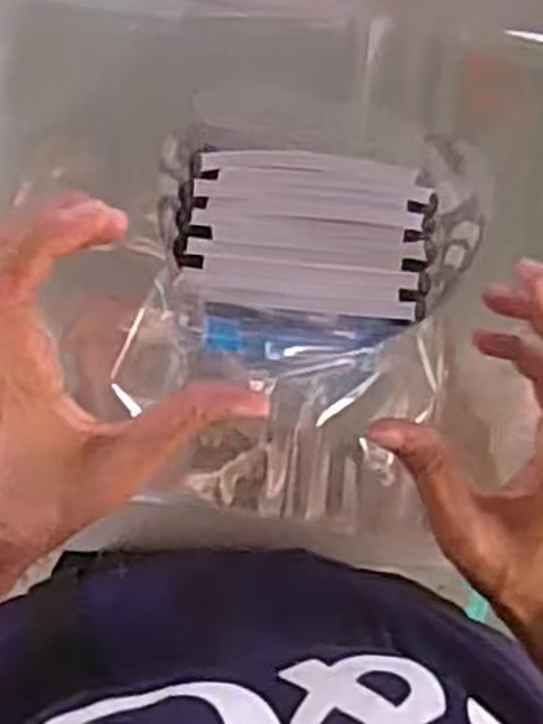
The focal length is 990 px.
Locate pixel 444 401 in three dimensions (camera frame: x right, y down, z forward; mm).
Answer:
(86, 19, 503)

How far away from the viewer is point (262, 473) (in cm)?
49.2

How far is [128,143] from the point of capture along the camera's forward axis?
1.628 ft

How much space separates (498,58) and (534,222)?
0.09 metres

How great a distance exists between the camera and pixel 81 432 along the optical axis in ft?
1.16

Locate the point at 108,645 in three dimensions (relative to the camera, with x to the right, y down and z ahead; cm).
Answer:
(-6.1, 10.5, 37.9)

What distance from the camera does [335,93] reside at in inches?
19.60

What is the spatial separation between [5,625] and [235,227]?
0.650 ft

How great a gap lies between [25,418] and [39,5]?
23.8 cm

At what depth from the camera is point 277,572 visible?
16.63 inches

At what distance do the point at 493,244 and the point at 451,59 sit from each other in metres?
0.10

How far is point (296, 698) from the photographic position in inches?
13.06

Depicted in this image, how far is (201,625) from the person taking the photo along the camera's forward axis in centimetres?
38.3

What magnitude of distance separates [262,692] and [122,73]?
306 millimetres

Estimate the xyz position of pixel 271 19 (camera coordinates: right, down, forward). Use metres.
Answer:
(0.000, -0.176, 0.496)

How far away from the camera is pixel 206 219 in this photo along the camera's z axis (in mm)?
369

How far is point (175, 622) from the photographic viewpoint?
38.7cm
